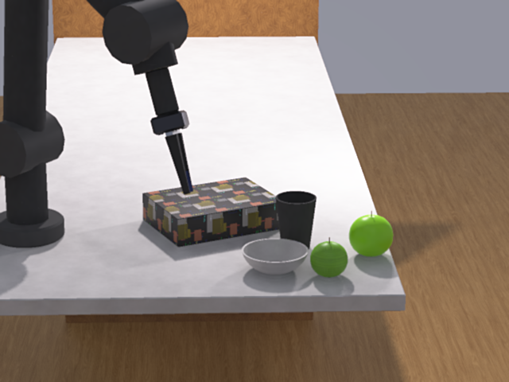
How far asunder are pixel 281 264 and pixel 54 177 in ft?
2.38

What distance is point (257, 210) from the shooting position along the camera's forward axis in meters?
2.66

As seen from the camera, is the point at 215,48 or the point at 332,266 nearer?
the point at 332,266

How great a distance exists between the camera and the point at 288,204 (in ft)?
8.37

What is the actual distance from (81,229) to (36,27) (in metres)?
0.41

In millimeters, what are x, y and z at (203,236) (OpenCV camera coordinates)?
(-93, 83, 2627)

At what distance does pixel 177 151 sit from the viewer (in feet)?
7.88

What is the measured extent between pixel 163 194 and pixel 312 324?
186.3cm

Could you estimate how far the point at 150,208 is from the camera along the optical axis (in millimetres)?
2702

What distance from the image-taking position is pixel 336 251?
244.9 centimetres

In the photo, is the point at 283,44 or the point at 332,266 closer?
the point at 332,266

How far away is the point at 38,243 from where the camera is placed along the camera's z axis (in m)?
2.60

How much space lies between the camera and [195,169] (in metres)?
3.04

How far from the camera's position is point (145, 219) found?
107.55 inches

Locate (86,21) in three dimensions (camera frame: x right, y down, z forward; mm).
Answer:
(-489, -493, 4200)

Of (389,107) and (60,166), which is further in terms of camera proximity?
(389,107)

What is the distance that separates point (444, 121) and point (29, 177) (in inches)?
169.00

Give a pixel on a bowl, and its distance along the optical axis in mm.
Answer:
(274, 255), 2545 mm
